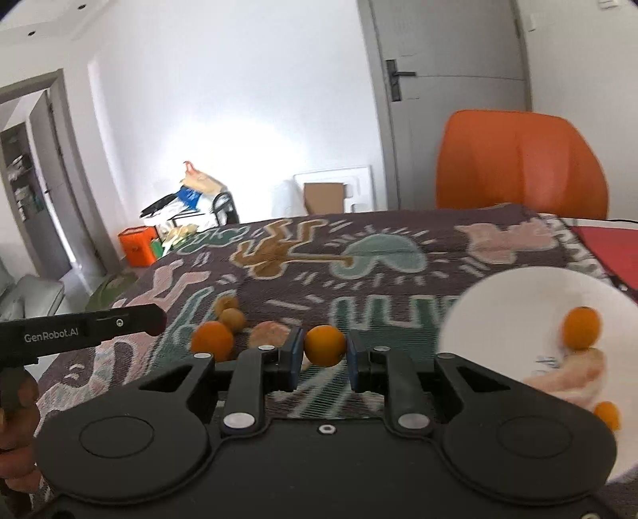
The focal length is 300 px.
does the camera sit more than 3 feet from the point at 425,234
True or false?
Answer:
false
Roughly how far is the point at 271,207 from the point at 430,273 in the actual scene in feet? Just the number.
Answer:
4.9
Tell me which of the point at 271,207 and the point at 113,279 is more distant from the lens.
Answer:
point at 113,279
